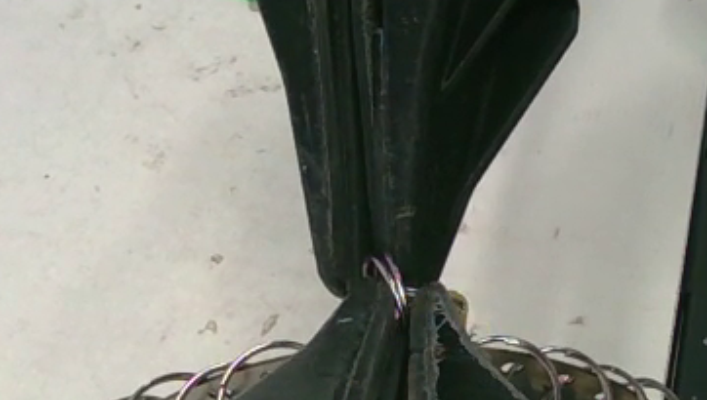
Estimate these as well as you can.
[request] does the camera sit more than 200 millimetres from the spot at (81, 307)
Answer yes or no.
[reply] yes
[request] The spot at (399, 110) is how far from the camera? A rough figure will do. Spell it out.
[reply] one hundred forty-five millimetres
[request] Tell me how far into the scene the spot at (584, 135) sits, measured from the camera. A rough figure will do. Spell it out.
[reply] four hundred twenty-two millimetres
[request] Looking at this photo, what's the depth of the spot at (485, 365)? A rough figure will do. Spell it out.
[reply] ninety-nine millimetres
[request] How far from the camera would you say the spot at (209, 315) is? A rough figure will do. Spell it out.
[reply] three hundred fifty-three millimetres
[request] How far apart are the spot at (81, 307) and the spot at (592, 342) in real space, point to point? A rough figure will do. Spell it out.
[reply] two hundred ten millimetres
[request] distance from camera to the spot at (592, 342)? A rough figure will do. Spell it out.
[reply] three hundred thirty-one millimetres
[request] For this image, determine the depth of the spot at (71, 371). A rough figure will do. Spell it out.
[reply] three hundred thirty-seven millimetres
